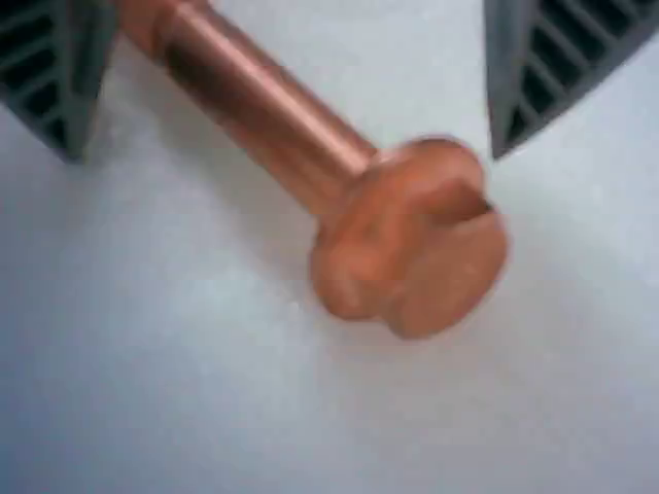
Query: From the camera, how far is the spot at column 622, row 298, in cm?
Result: ~11.8 centimeters
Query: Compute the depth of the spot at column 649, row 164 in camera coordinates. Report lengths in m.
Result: ~0.109 meters
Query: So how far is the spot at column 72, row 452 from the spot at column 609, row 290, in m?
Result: ~0.175 meters
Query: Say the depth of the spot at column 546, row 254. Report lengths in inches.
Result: ~4.6 inches
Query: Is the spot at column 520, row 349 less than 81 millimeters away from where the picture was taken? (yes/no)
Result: No
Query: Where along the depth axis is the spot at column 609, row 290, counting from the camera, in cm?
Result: ~11.7 centimeters
